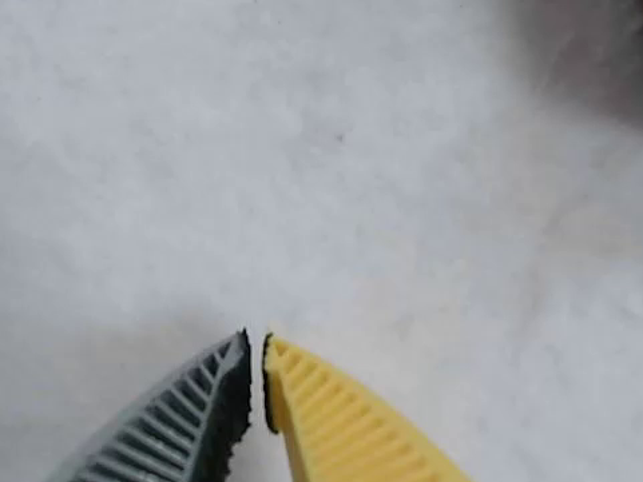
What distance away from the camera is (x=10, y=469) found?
15.6 cm

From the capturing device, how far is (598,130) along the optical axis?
16.6 cm

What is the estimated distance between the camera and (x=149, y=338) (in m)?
0.159

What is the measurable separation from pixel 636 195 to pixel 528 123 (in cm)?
3.3

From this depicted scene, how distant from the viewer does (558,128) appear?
0.166 meters

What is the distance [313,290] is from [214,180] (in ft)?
0.133

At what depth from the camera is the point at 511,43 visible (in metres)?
0.169

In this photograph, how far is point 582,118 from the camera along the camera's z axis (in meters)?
0.166

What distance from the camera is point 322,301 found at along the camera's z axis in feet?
0.524

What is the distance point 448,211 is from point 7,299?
0.122 metres

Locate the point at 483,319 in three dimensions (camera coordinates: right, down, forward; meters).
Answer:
(0.042, 0.020, 0.159)

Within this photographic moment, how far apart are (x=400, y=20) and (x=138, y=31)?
0.074 meters

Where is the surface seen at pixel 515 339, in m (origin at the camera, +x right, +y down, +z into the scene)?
(0.050, 0.025, 0.158)

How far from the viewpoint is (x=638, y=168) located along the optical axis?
164mm

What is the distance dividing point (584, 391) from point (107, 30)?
0.162 m

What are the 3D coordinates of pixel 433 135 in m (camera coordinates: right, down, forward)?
(0.030, -0.029, 0.165)

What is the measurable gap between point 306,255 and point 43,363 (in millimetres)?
76

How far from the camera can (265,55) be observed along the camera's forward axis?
16.9 cm
